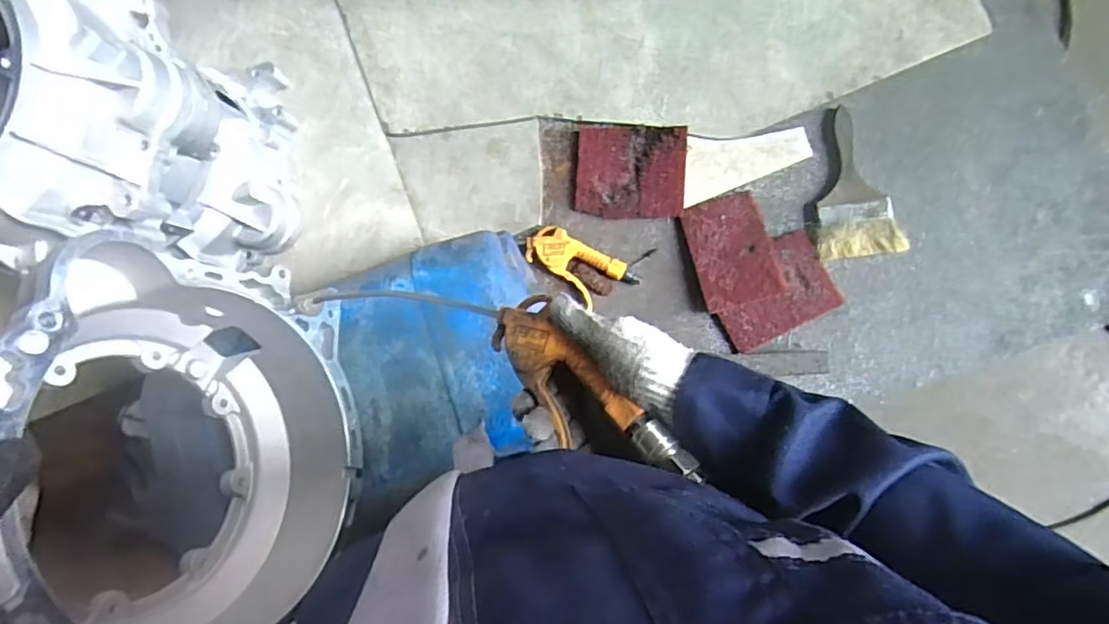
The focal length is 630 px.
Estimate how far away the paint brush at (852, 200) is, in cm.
82.9
